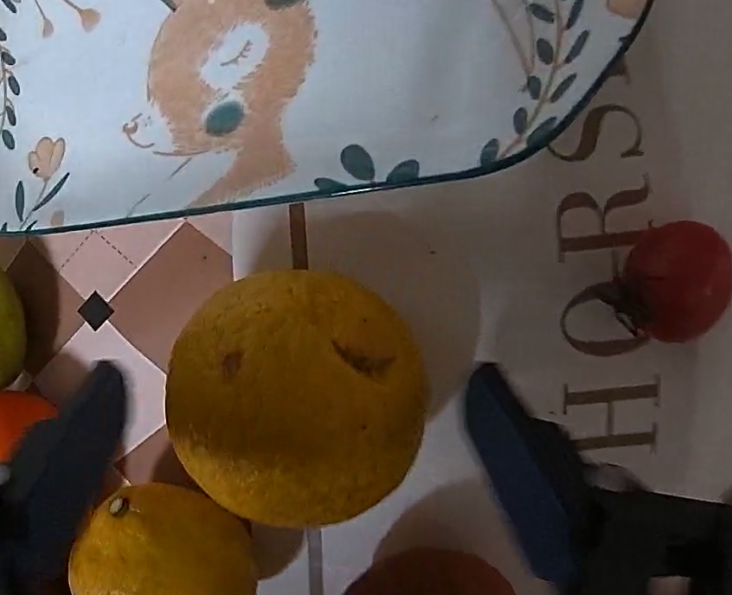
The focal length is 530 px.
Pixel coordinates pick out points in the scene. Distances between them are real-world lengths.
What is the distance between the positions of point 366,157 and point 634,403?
9.8 centimetres

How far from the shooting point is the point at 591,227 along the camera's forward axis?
134mm

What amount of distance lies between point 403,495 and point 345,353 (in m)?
0.069

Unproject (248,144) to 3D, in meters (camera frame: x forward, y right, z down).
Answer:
(0.146, -0.033, -0.043)

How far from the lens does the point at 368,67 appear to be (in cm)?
13.9

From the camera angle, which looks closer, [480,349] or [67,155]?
[480,349]

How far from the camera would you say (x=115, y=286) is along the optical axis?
17.5 centimetres

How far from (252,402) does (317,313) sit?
22mm

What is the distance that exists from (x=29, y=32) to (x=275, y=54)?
0.128 meters

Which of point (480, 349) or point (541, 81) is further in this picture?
point (480, 349)

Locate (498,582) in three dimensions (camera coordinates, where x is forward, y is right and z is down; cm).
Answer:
(12.0, 3.6, 7.3)

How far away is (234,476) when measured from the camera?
0.340ft

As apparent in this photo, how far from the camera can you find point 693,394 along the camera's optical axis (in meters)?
0.127

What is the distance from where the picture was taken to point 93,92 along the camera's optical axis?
167mm

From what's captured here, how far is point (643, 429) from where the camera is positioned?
13.1cm

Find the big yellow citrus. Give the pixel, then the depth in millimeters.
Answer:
(298, 406), 99 millimeters

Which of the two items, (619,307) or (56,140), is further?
(56,140)

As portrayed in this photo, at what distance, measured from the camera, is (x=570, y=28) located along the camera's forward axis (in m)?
0.116
